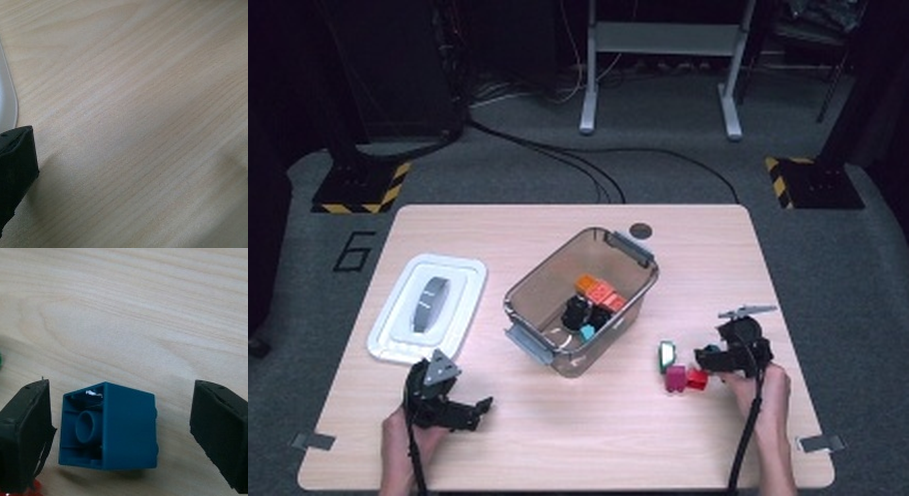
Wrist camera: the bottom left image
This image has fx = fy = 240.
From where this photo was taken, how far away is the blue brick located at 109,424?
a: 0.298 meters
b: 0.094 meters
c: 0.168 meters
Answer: b: 0.094 meters
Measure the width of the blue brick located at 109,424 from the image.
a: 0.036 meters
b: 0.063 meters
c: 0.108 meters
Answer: a: 0.036 meters
